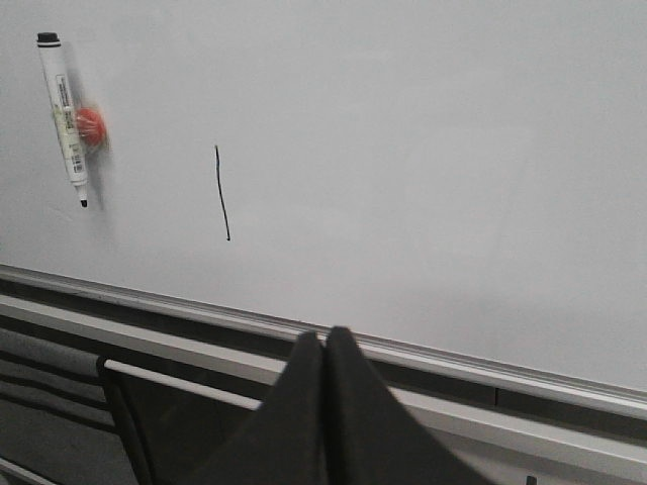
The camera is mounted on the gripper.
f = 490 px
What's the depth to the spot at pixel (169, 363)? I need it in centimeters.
51.0cm.
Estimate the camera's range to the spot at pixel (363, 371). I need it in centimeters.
9.1cm.
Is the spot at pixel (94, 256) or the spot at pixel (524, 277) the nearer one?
The spot at pixel (524, 277).
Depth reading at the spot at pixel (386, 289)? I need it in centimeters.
35.2cm.
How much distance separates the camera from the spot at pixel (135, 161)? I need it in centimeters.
40.0cm.
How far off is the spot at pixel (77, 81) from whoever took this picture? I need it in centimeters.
38.9cm.
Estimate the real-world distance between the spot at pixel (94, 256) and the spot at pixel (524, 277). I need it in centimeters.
38.4cm.
